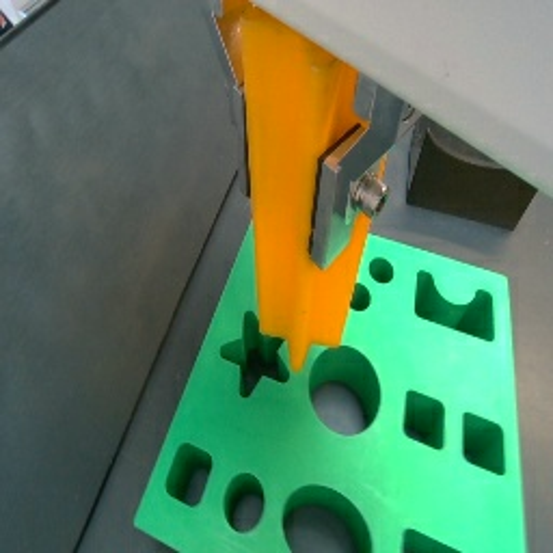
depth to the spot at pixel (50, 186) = 273 mm
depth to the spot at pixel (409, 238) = 377 mm
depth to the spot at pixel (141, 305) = 310 mm
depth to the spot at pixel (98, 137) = 307 mm
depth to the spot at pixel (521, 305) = 334 mm
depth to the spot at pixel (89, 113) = 306 mm
